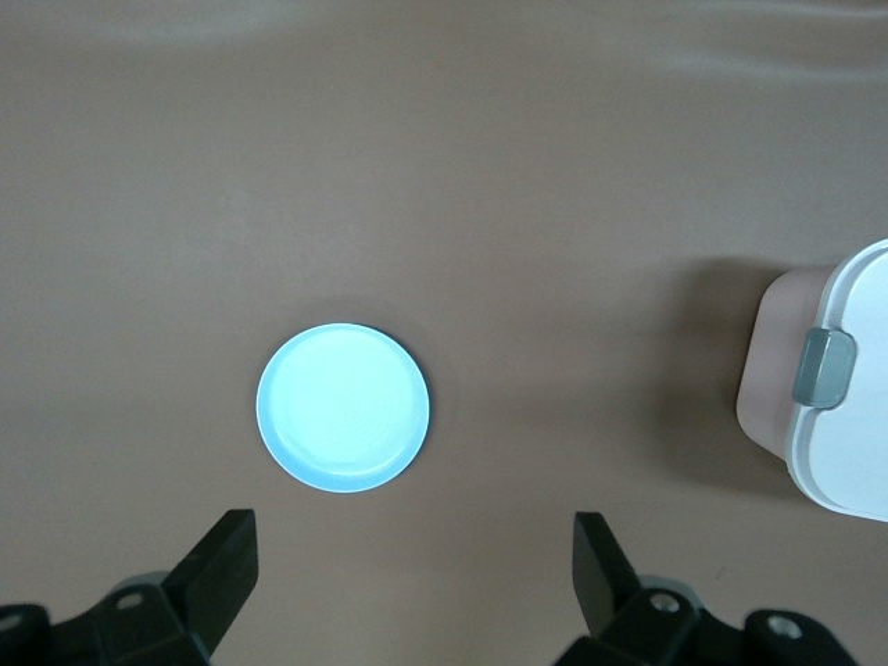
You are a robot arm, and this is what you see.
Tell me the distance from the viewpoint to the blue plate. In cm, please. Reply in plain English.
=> 59.4 centimeters, roughly.
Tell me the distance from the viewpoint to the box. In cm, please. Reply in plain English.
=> 44.1 centimeters, roughly.
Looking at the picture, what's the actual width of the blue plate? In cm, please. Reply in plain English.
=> Around 18.8 centimeters across.
